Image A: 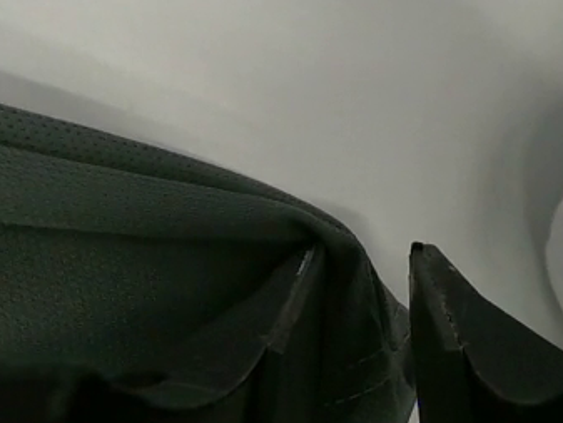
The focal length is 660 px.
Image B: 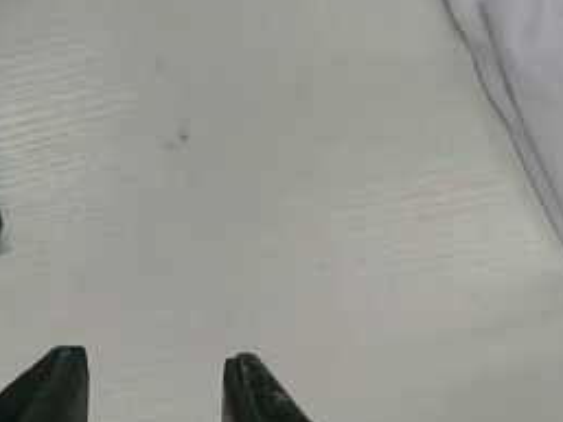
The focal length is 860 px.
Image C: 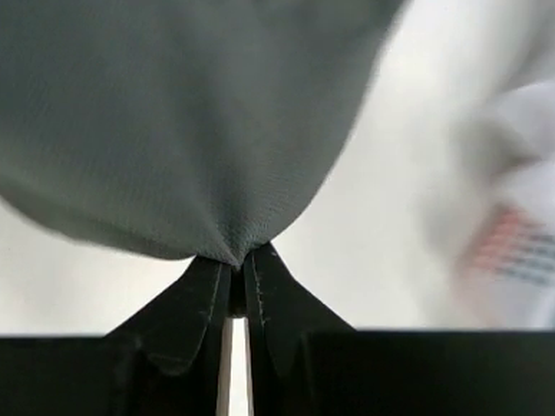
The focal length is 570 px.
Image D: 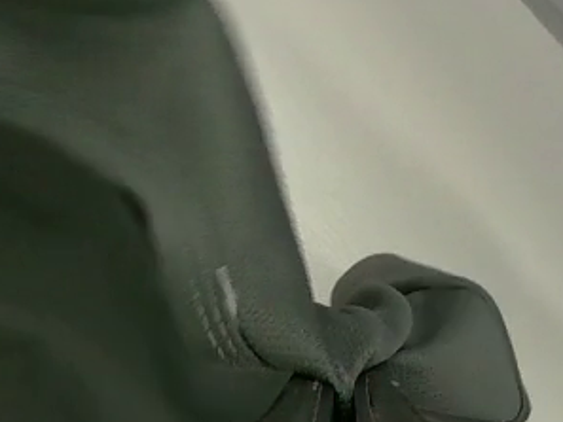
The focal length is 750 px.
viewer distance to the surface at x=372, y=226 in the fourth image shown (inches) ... 19.4
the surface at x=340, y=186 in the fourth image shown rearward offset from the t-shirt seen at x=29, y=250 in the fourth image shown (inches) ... 9.4
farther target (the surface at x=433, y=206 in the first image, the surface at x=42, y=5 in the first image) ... surface at x=433, y=206 in the first image
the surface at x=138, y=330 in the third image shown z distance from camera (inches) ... 3.2
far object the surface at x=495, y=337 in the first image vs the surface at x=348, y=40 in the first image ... surface at x=348, y=40 in the first image
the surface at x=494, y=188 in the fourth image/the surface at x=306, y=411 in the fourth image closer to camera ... surface at x=306, y=411 in the fourth image
